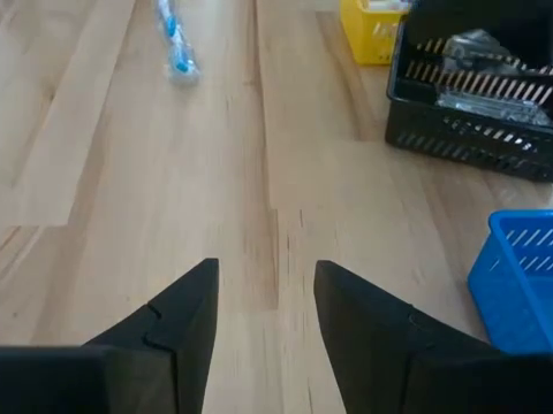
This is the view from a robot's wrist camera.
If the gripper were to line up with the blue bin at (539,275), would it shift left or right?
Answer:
right
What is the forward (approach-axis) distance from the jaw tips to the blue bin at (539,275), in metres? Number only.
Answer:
0.103
